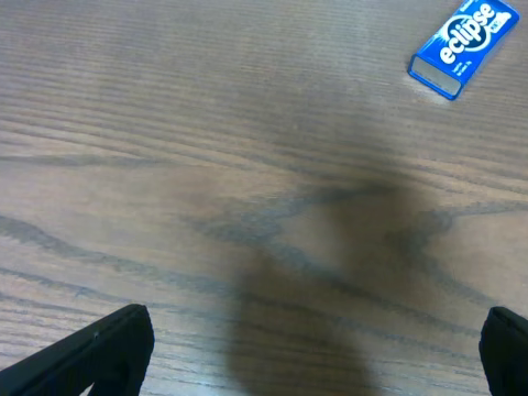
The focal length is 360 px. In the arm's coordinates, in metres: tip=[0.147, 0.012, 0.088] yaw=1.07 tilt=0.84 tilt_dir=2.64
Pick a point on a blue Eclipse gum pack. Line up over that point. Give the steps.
Blue Eclipse gum pack: pixel (447, 61)
Going straight down, the gripper lands at: (311, 333)
Offset right in the picture: about 0.084 m
Offset up in the picture: about 0.162 m
Picture right, in the arm's axes = (cos(yaw), sin(yaw)) = (cos(1.07), sin(1.07)) = (0.480, 0.877)
Picture up, in the arm's axes = (-sin(yaw), cos(yaw)) = (-0.877, 0.480)
Move = offset right * picture right + offset up * picture up = 0.084 * (0.480, 0.877) + 0.162 * (-0.877, 0.480) = (-0.102, 0.151) m
Target = tip + move = (0.147, 0.012) + (-0.102, 0.151) = (0.045, 0.163) m
Distance to move = sqrt((-0.102)^2 + 0.151^2) = 0.182 m
Already lined up (within 0.02 m)? 0.182 >= 0.02, so no
